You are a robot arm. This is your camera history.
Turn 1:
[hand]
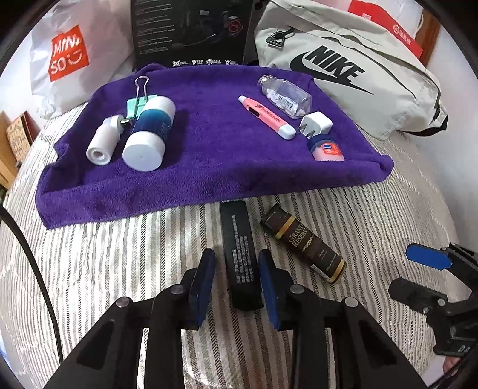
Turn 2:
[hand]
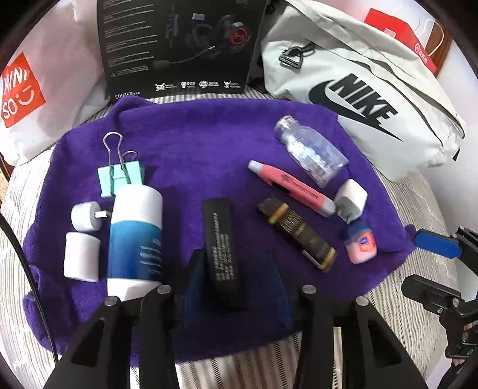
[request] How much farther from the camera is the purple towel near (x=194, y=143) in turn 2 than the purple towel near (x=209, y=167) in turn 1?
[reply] 5.9 cm
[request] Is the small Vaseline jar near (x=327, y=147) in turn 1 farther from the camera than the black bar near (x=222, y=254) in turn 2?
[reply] yes
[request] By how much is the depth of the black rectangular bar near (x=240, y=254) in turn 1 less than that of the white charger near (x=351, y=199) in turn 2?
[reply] 2.3 cm
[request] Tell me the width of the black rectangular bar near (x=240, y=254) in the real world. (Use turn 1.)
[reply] about 2.1 cm
